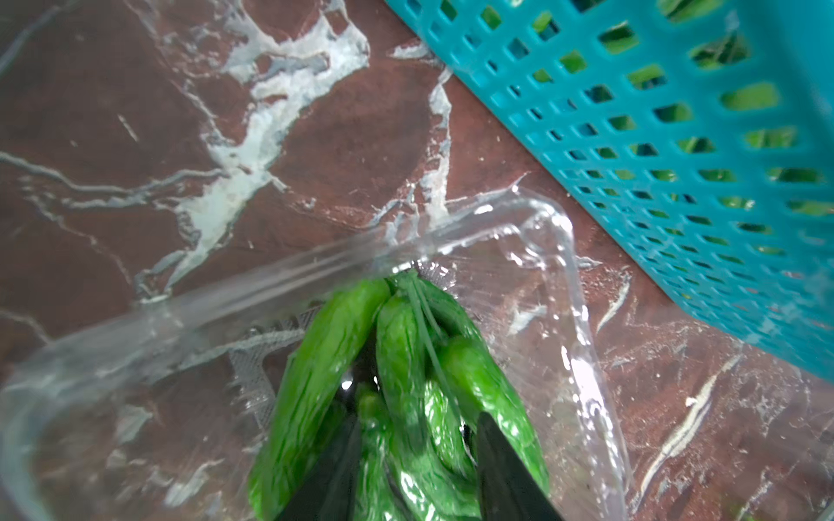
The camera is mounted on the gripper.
**Question:** Could you estimate how far the small green peppers at <316, 361> is from the fingertips of the gripper?
**Answer:** 38 mm.

